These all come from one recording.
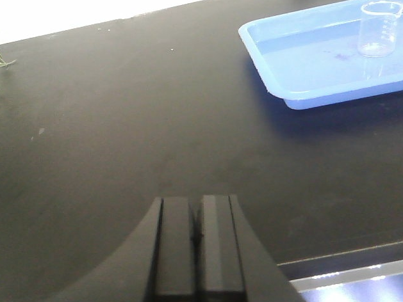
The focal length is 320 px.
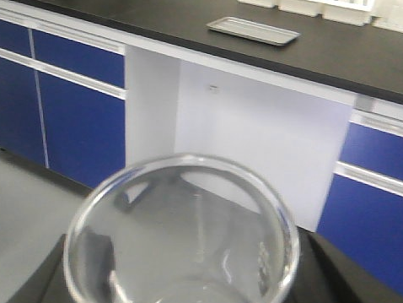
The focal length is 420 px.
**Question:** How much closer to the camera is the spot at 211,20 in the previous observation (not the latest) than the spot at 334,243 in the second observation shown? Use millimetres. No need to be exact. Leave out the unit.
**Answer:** 519

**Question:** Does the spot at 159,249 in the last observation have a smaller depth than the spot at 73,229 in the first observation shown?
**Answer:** yes

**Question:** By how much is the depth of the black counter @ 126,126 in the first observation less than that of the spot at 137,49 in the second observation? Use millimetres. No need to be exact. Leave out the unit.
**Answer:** 886

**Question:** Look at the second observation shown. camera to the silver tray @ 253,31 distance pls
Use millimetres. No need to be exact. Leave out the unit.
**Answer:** 1193

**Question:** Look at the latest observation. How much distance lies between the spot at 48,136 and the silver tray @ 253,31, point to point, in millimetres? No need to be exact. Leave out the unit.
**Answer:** 889

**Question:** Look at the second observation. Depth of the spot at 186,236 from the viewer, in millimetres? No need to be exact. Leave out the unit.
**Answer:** 128

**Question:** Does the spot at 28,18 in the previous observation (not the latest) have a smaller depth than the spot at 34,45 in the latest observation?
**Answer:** yes

